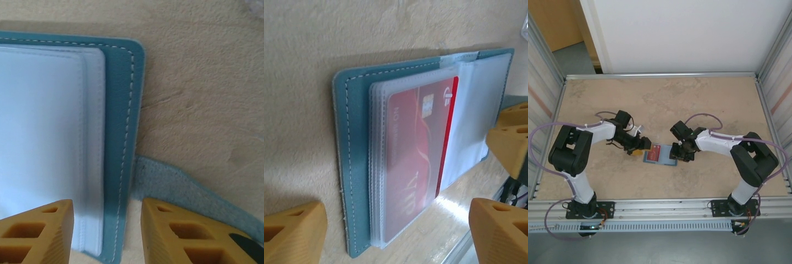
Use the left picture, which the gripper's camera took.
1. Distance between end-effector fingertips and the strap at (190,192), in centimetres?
3.5
